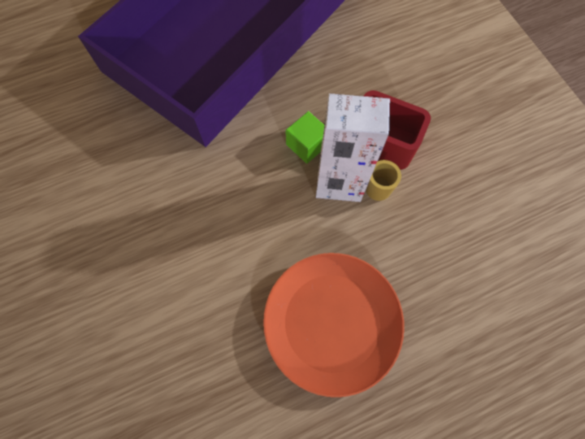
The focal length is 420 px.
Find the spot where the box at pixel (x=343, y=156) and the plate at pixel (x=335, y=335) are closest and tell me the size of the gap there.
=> ~69 mm
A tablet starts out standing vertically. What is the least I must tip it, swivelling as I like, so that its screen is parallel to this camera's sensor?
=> ~71 deg
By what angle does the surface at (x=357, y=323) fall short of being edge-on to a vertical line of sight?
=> ~90 deg
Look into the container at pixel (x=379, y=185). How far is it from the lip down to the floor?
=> ~33 mm
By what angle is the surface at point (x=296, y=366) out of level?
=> ~28 deg
